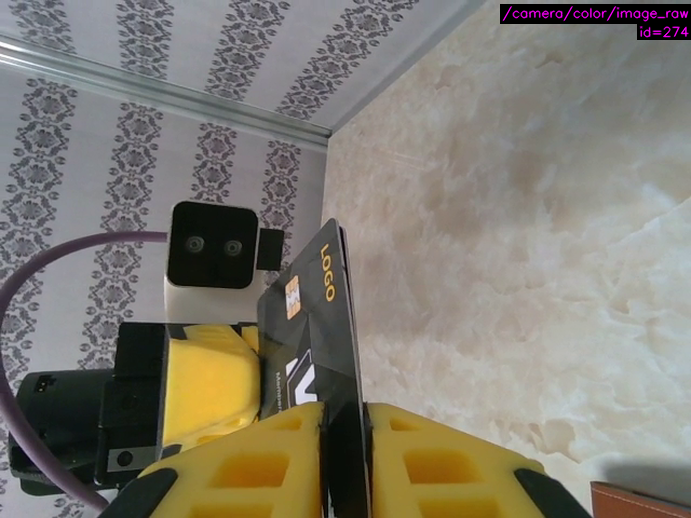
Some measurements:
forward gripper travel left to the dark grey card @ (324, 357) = 1 cm
